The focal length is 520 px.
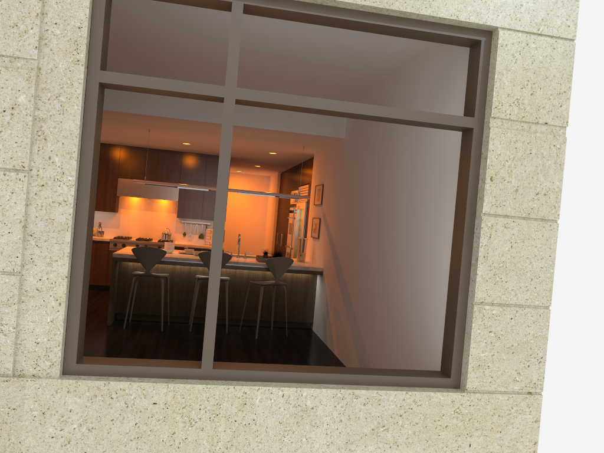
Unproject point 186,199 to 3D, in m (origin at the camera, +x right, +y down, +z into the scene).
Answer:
(-2.13, -0.50, 9.61)

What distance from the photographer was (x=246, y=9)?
9.94 ft

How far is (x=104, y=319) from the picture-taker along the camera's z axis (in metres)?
6.91

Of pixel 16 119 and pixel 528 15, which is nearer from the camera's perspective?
pixel 16 119

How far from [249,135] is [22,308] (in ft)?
14.9

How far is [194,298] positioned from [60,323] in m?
4.25

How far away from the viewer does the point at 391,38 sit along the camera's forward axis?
4.05 meters

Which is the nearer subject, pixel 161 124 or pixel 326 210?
pixel 161 124

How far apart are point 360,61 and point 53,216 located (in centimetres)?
302

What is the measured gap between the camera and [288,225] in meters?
10.3

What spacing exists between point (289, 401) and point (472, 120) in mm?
1996

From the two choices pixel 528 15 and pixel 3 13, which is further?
pixel 528 15

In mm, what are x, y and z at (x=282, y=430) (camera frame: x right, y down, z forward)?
(-112, 1154, 2963)

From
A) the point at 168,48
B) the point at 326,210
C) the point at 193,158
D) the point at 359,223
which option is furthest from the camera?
the point at 193,158

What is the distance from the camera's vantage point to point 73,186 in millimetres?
2778

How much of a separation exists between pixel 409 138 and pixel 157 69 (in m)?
2.86

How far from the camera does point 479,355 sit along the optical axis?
3.16 meters

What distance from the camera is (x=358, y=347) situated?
5.28 meters

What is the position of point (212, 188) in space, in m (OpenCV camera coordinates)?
(-1.25, -0.53, 7.29)

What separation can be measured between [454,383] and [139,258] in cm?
440

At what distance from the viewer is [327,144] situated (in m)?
7.18

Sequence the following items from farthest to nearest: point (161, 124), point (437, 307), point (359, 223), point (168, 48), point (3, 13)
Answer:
point (161, 124) > point (359, 223) > point (168, 48) > point (437, 307) > point (3, 13)

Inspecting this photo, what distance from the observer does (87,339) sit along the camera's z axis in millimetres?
5838
